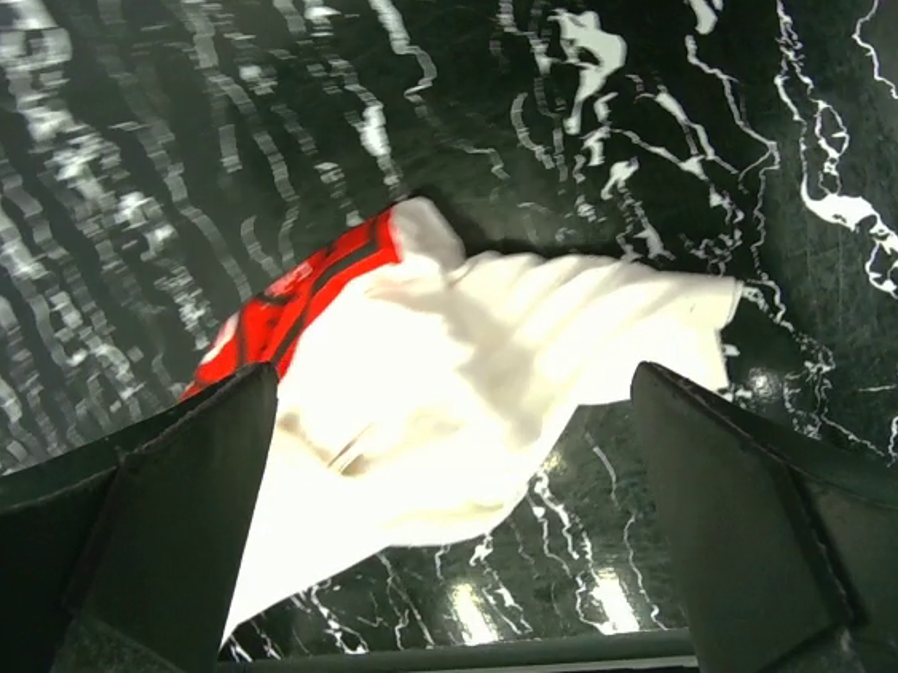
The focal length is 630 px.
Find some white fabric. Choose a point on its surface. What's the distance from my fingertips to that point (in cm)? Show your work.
Where the fingertips would meet: pixel (451, 378), depth ~ 14.9 cm
White fabric: pixel (437, 381), depth ~ 34.5 cm
Forward = object depth - fingertip depth = 34.5 - 14.9 = 19.6 cm
Right of the fingertips ~ -1.0 cm
Down from the fingertips ~ 2.7 cm
Total distance = sqrt(forward**2 + right**2 + down**2) = sqrt(19.6**2 + (-1.0)**2 + 2.7**2) = 19.8 cm
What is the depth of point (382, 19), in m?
0.329
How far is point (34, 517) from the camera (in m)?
0.065
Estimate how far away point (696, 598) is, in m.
0.113
